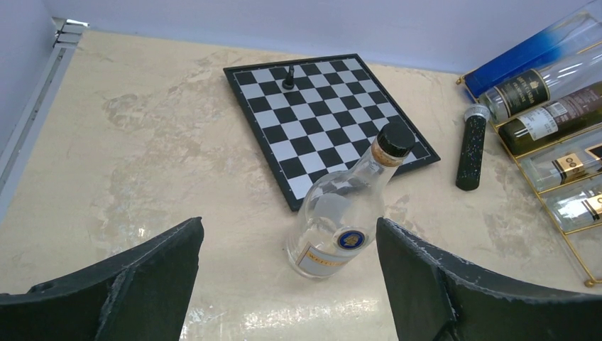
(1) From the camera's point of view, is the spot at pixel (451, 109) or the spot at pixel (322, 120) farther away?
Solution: The more distant is the spot at pixel (451, 109).
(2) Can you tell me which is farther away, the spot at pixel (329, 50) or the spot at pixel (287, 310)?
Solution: I think the spot at pixel (329, 50).
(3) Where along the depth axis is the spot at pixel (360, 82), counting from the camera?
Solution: I'd say 65.0 cm.
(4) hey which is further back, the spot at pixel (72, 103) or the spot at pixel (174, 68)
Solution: That would be the spot at pixel (174, 68).
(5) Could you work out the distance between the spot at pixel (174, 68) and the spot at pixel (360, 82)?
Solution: Estimated: 37.3 cm.
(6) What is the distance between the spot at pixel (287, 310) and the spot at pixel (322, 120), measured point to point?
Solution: Estimated: 32.6 cm.
